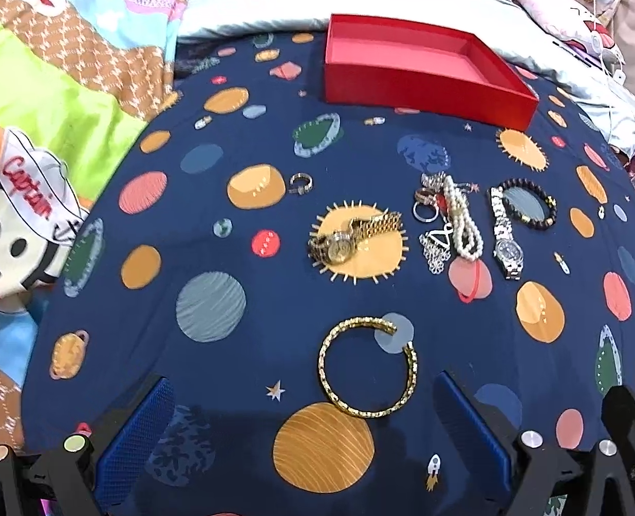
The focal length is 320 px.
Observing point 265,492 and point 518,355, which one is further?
point 518,355

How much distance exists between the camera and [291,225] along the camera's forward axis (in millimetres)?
227

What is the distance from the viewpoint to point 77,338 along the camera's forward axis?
17.8 centimetres

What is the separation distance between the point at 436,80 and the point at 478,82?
46mm

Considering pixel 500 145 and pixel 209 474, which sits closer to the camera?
pixel 209 474

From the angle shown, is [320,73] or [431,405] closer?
[431,405]

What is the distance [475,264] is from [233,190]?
195mm

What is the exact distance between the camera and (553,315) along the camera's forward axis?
187 millimetres

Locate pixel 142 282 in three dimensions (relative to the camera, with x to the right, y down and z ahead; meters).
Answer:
(-0.126, 0.016, 0.203)

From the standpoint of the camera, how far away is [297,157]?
0.266 m

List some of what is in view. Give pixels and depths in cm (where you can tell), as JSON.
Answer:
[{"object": "gold bangle", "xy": [368, 367]}, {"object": "gold watch", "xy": [355, 241], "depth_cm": 20.8}, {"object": "navy cloth", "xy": [249, 164], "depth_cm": 26.3}, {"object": "silver watch", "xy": [506, 236], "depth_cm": 22.0}, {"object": "dark bead bracelet", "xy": [532, 203]}, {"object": "pearl strand", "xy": [463, 228]}]

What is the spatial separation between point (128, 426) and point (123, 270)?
17.1 cm

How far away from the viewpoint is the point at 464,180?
254 millimetres

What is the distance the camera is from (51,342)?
6.91 inches

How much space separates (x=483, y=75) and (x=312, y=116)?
0.308 metres

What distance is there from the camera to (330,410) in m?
0.160

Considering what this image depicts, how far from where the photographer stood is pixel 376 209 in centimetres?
23.6

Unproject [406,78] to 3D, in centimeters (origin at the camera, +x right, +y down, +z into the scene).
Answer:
(9.1, -18.2, 27.4)
